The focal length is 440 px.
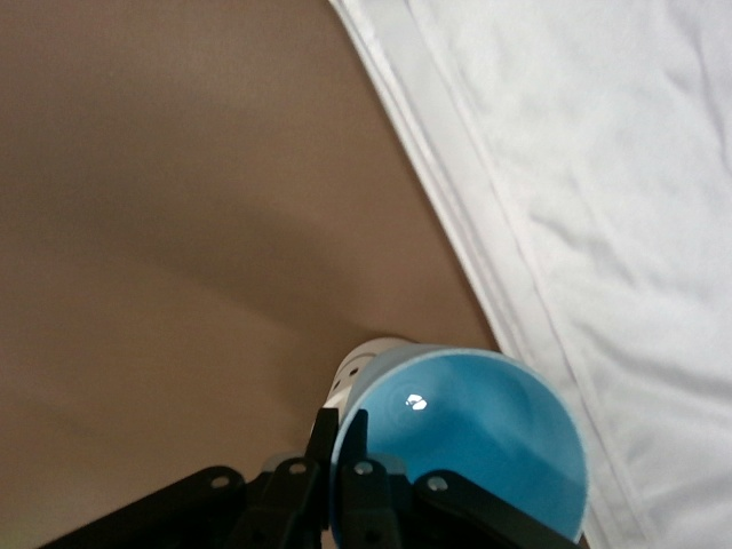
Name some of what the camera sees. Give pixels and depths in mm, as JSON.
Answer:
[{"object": "cup", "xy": [463, 440], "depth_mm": 204}]

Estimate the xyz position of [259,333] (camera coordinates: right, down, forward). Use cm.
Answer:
(-8.6, 4.2, 34.7)

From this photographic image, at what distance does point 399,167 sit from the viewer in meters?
0.310

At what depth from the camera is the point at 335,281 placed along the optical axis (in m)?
0.337

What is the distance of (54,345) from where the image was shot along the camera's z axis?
0.351 m

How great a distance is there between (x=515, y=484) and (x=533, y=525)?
0.280 feet

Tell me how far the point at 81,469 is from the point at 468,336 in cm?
34.3

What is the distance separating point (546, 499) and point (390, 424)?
0.269 ft

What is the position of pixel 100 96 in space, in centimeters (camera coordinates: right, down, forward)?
(-19.2, -13.0, 31.2)

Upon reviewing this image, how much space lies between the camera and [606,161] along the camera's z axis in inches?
11.72

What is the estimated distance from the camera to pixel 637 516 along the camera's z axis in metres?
0.345

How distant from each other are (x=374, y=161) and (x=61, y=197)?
0.236 metres

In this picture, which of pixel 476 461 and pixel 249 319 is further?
pixel 249 319

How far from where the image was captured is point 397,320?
0.342 metres

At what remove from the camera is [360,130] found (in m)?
0.306

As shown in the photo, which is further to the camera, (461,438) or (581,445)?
(461,438)

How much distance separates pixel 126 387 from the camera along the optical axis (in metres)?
0.358

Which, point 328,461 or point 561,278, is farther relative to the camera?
point 561,278
